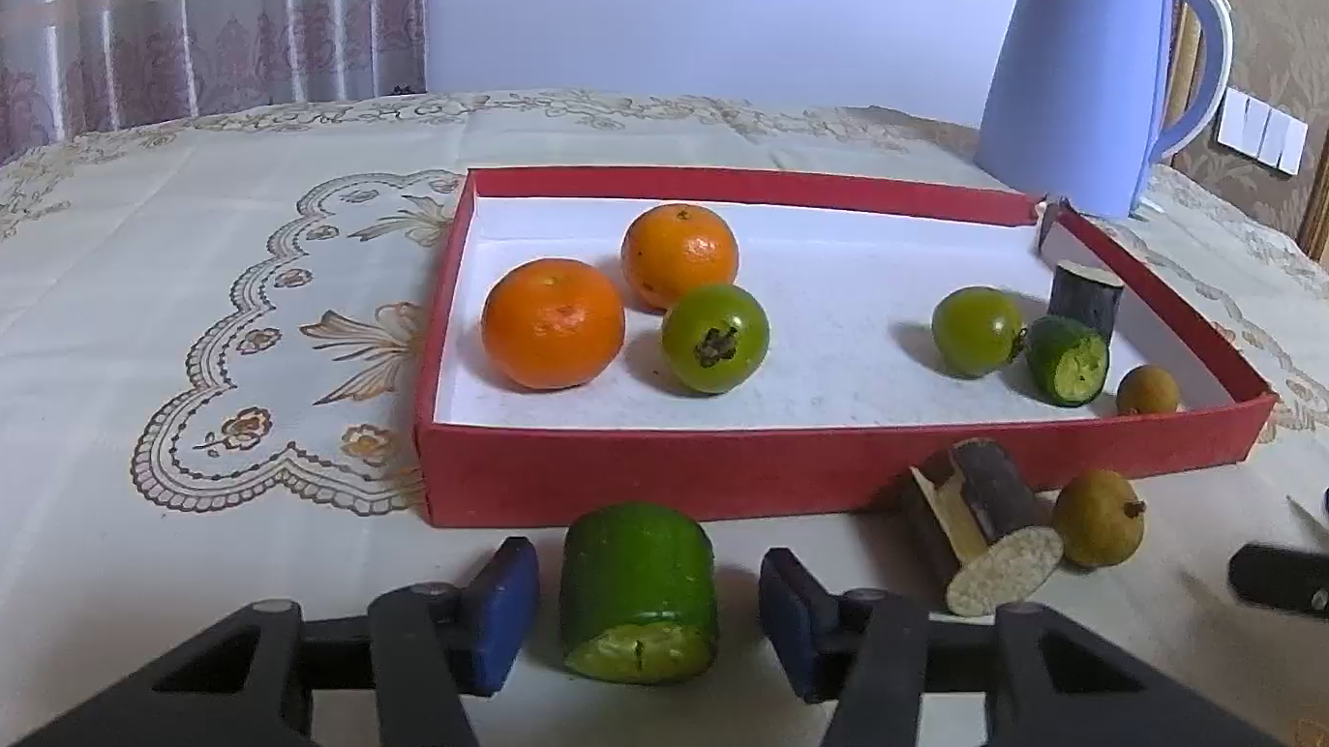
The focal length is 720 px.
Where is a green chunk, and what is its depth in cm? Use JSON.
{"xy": [638, 597], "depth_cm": 12.9}
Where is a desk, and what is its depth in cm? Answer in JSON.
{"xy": [139, 374], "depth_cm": 21.9}
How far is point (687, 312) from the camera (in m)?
0.221
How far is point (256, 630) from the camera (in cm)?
8.4
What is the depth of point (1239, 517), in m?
0.201
